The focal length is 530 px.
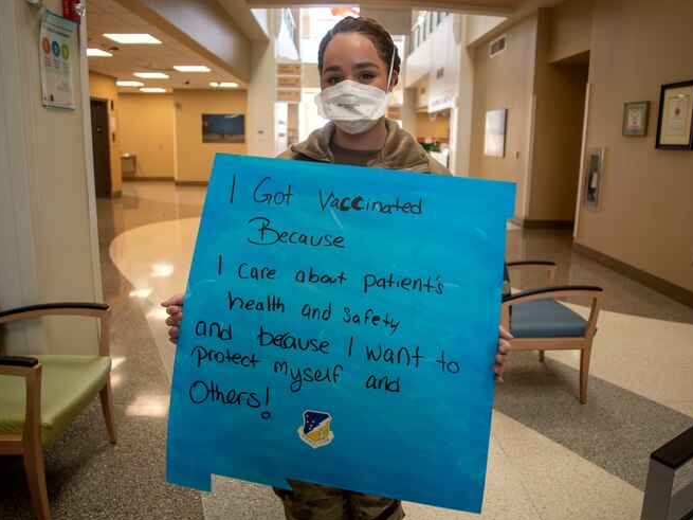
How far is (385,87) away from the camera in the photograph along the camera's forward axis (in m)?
1.37

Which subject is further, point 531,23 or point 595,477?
point 531,23

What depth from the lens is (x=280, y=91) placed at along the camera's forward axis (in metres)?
12.7

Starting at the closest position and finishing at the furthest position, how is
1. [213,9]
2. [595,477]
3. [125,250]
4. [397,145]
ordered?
[397,145] → [595,477] → [125,250] → [213,9]

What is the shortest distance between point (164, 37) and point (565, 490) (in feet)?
24.8

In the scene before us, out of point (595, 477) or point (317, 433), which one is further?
point (595, 477)

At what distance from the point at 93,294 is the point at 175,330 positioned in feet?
7.29

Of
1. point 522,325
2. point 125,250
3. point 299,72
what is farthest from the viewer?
point 299,72

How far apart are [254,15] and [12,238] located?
838cm

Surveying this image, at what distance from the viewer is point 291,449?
1.06 metres

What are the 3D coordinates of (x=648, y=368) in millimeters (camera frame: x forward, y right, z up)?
(3393, 1910, -684)

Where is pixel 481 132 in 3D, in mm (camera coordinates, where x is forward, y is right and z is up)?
(11585, 2944, 2762)

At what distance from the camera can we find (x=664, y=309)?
4701mm

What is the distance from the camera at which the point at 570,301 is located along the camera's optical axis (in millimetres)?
4868

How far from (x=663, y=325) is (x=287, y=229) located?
4161 mm

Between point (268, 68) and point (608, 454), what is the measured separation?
11427mm

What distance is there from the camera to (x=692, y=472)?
2.26 metres

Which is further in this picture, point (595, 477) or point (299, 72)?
point (299, 72)

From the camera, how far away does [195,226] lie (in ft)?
27.7

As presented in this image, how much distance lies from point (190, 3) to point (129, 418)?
603 centimetres

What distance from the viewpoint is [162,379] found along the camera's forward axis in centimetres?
308

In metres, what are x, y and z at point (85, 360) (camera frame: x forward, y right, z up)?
(2.30, -1.14, -0.44)

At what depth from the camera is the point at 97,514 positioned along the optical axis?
6.40ft
